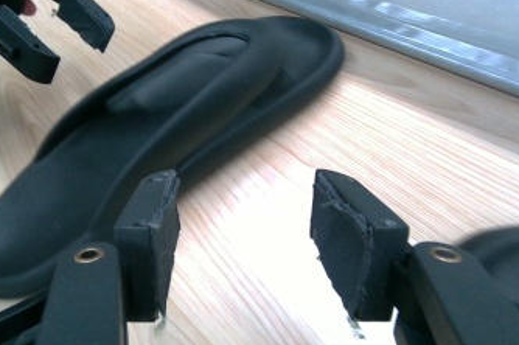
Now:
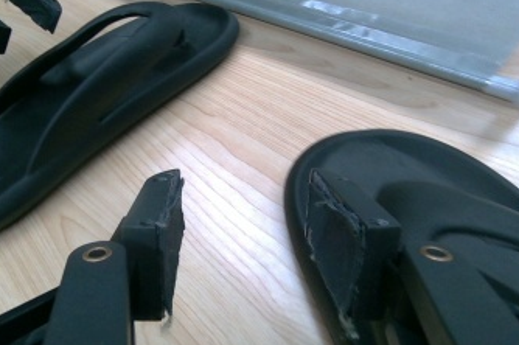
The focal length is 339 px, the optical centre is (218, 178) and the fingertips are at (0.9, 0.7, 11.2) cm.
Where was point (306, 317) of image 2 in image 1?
out of view
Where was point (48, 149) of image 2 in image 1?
[116, 203]
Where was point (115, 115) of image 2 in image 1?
[197, 161]
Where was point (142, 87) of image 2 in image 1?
[229, 126]
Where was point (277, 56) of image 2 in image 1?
[392, 91]
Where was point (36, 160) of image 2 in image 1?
[103, 212]
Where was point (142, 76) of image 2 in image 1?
[234, 115]
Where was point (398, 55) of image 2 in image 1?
out of view
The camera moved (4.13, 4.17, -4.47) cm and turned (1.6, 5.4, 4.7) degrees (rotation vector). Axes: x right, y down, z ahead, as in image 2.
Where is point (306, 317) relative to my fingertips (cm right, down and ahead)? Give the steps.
Same point in image 1: out of view, so can't triangulate
Depth by eye ≈ 16.4 cm
Right of the camera = (x - centre x) · depth / focal length = (306 - 218) · 16.4 / 339 = 4.3 cm
Down from the camera = (y - centre y) · depth / focal length = (317 - 178) · 16.4 / 339 = 6.7 cm
Offset = (right, down, depth) - fingertips = (4.3, 6.7, 16.4) - (0.9, 0.7, 11.2) = (3.4, 6.0, 5.2) cm
Would closing now pinch that exact spot? no
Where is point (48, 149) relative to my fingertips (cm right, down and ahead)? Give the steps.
Same point in image 1: (116, 203)
Lens distortion: small
Corrected for the turn = (116, 203) rotated by (-1.6, -5.4, -4.7) degrees = (83, 223)
Disparity in y = 223 - 149 = 74 px
Pixels from centre = 223 - 178 = 45 px
Depth = (focal length · move down - pixels from centre · move ahead) / disparity = (339 · 4.17 - 45 · (-4.47)) / 74 = (1413.63 - (-201.15)) / 74 = 1614.78 / 74 = 21.8 cm
Right of the camera = (x - centre x) · depth / focal length = (48 - 218) · 21.8 / 339 = -10.9 cm
Down from the camera = (y - centre y) · depth / focal length = (149 - 178) · 21.8 / 339 = -1.9 cm
Offset = (right, down, depth) - fingertips = (-10.9, -1.9, 21.8) - (0.9, 0.7, 11.2) = (-11.8, -2.6, 10.6) cm
Would closing now pinch that exact spot? no
